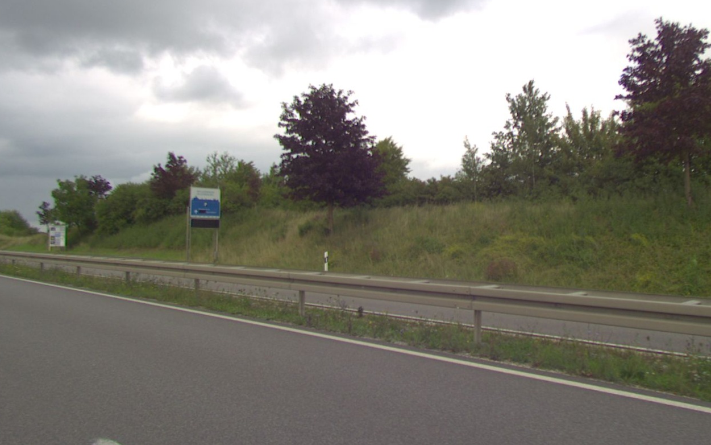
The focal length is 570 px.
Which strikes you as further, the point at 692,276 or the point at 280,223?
the point at 280,223

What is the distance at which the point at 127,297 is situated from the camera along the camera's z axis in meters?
14.4

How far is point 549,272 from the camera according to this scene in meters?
21.0

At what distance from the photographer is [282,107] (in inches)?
1368

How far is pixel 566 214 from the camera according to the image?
81.8 feet

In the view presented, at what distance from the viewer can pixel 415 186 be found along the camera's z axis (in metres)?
42.4

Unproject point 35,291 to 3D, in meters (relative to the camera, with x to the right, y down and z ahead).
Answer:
(-8.52, 1.79, 16.37)

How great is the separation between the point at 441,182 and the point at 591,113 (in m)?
10.8

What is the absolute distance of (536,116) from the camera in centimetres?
3480

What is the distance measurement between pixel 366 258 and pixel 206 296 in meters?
16.0

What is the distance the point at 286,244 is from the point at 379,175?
8439 mm

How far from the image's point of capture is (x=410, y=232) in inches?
1170

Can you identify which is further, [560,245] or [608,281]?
[560,245]

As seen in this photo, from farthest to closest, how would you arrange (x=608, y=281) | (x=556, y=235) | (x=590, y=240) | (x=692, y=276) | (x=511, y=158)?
(x=511, y=158), (x=556, y=235), (x=590, y=240), (x=608, y=281), (x=692, y=276)

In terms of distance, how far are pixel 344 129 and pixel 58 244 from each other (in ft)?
185

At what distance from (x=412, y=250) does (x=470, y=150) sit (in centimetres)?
1136

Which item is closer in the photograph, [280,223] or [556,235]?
[556,235]

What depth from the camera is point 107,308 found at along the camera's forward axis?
12.1 metres

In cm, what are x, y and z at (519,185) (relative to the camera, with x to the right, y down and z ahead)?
(946, -204, 3174)

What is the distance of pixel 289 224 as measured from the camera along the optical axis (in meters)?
45.7

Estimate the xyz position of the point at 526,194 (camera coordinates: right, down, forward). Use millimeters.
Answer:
(9741, -1541, 31457)

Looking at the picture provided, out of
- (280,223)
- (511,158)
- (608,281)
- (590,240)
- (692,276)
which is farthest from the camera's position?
(280,223)

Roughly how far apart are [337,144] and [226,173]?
148ft
